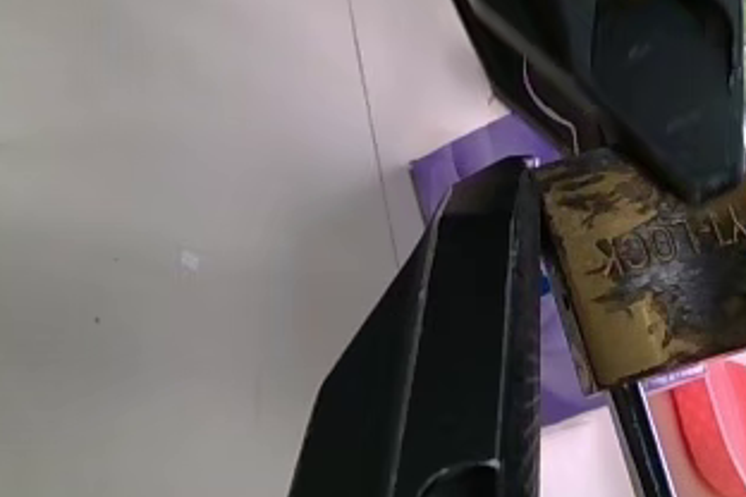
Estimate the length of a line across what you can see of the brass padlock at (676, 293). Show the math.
Physical span ≈ 1.9 cm
Opposite edges: (642, 175), (696, 359)
Span in the image = √((696 - 642)² + (359 - 175)²) = 192 px
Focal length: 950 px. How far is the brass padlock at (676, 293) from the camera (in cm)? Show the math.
Distance = focal length × physical span / span in the image = 950 × 1.9 / 192 = 9.4 cm
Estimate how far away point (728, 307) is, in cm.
9.5
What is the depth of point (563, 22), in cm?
8.8
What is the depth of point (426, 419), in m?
0.063
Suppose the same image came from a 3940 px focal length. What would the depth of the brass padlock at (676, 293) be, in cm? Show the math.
Distance = focal length × physical span / span in the image = 3940 × 1.9 / 192 = 39.0 cm
